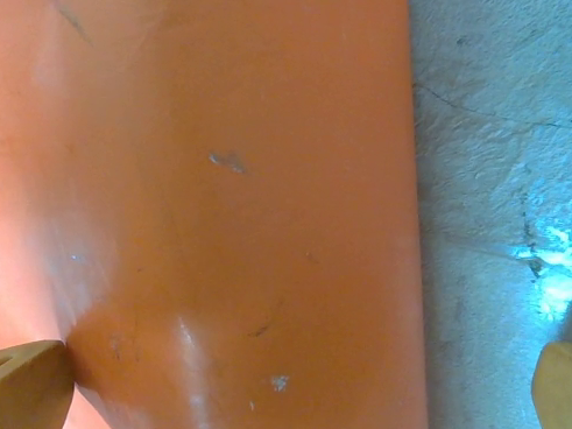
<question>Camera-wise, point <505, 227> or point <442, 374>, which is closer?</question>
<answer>point <505, 227></answer>
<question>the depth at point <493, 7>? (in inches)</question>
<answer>about 3.3 inches</answer>
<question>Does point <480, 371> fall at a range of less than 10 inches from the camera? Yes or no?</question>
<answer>yes</answer>
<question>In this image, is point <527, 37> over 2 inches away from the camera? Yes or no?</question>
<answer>yes</answer>
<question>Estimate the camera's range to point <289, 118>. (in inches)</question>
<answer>about 3.0 inches</answer>
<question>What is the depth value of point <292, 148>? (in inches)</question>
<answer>about 3.1 inches</answer>
